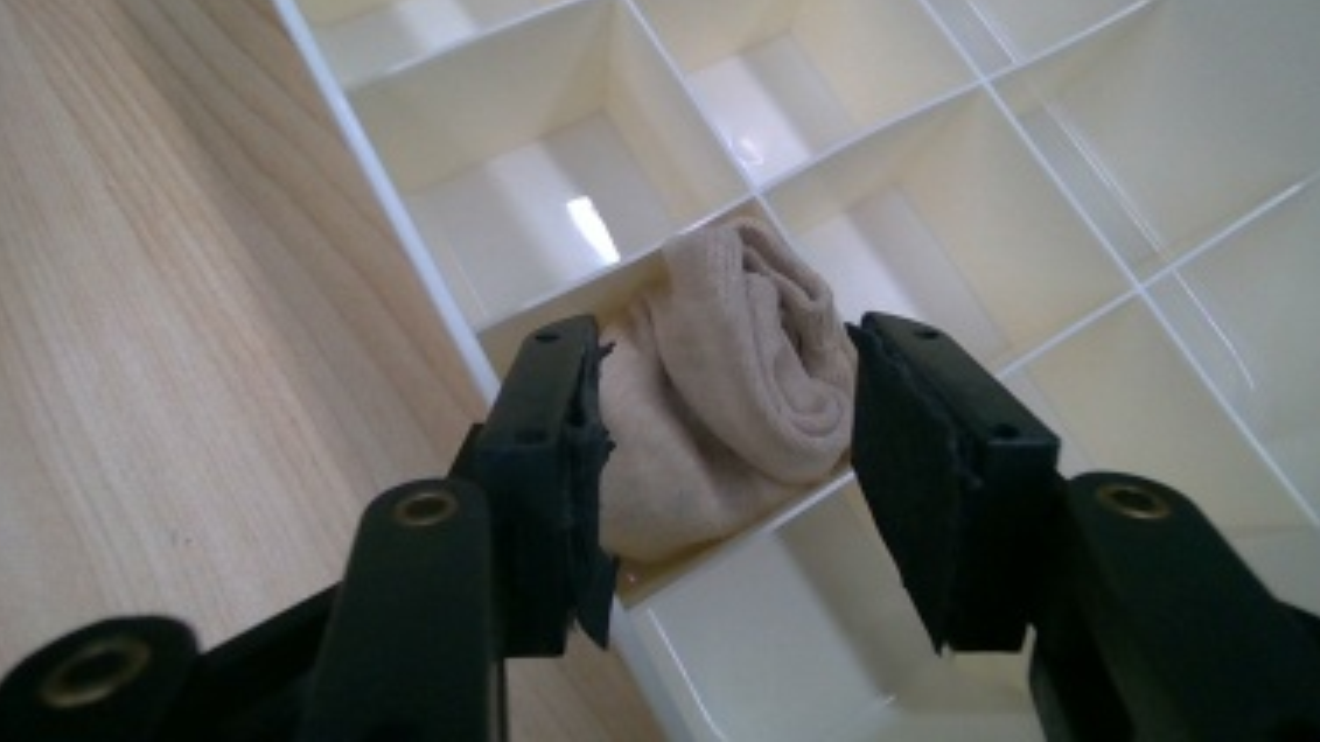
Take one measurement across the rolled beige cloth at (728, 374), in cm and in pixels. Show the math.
Real size: about 6.0 cm
Opposite edges: (728, 225), (728, 533)
Size in the image = 533 - 225 = 308 px
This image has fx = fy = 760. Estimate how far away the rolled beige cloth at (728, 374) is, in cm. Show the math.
Depth = focal length * real size / size in the image = 760 * 6.0 / 308 = 14.8 cm
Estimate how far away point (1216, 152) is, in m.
0.192
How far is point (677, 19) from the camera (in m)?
0.190
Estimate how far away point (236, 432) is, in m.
0.174
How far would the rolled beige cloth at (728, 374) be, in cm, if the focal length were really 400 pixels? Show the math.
Depth = focal length * real size / size in the image = 400 * 6.0 / 308 = 7.8 cm
